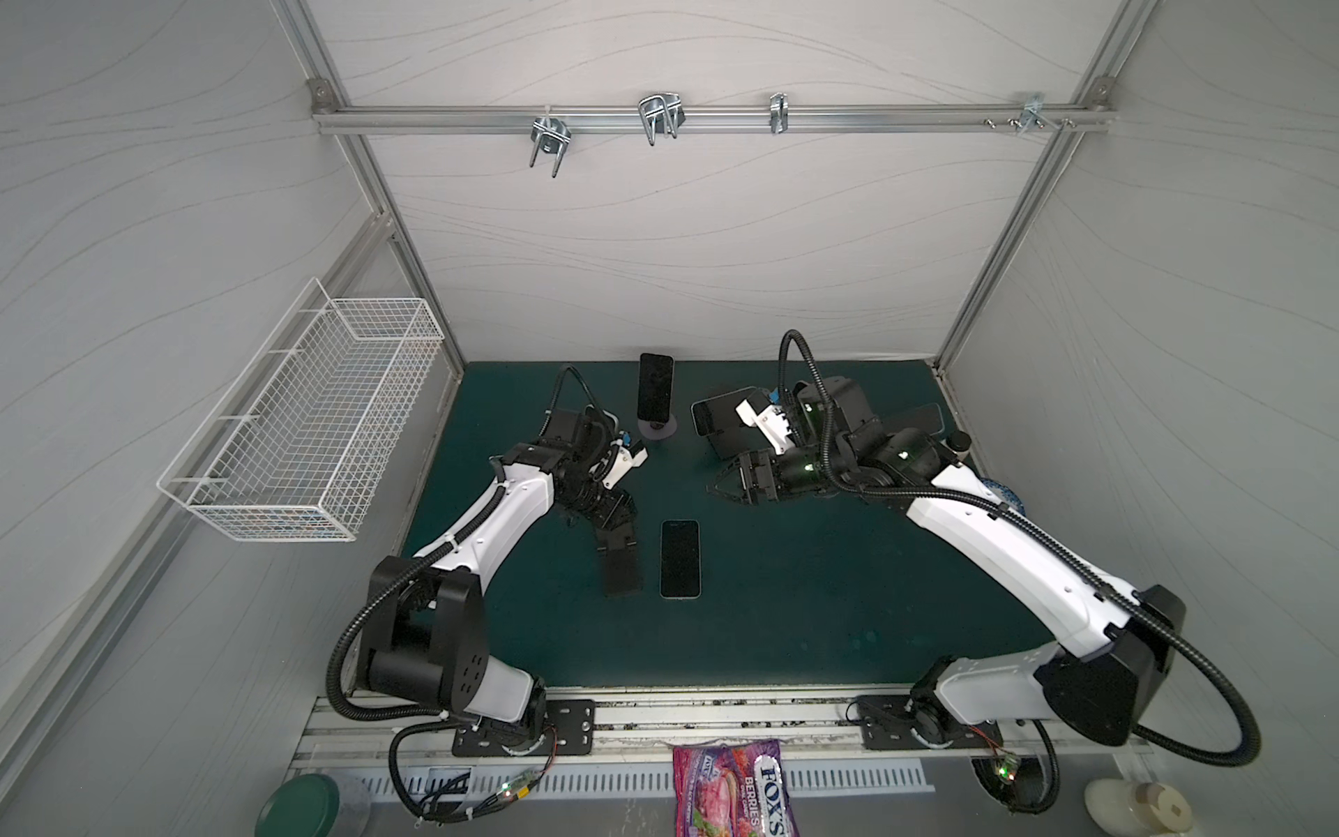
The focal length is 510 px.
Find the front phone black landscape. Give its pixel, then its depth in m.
(681, 543), 0.937 m
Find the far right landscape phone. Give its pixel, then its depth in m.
(927, 420), 0.939 m
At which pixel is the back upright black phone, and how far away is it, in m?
(654, 400), 1.067 m
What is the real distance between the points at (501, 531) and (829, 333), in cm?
92.8
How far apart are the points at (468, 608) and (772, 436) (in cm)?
39.2
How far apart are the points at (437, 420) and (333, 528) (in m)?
0.641
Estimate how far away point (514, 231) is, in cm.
100.7
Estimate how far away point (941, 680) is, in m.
0.653
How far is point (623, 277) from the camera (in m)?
1.088
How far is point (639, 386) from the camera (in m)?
1.046
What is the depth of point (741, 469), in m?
0.624
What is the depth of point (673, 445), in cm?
112.1
